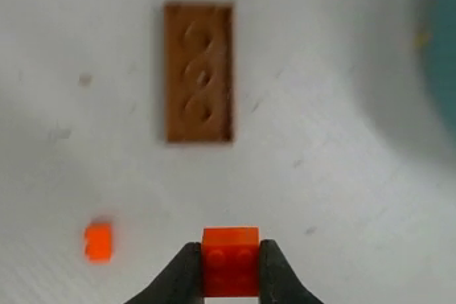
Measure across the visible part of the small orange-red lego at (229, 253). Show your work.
Physical span ≈ 1.9 cm
Edges: (229, 227), (229, 296)
Span in pixels = 296 − 227 = 69 px
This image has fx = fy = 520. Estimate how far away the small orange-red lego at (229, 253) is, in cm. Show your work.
Depth = focal length × physical span ÷ span in pixels = 520 × 1.9 ÷ 69 = 14.3 cm
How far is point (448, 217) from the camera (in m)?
0.276
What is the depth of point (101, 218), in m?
0.245
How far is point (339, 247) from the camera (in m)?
0.267
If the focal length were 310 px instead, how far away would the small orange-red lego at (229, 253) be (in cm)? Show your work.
Depth = focal length × physical span ÷ span in pixels = 310 × 1.9 ÷ 69 = 8.5 cm
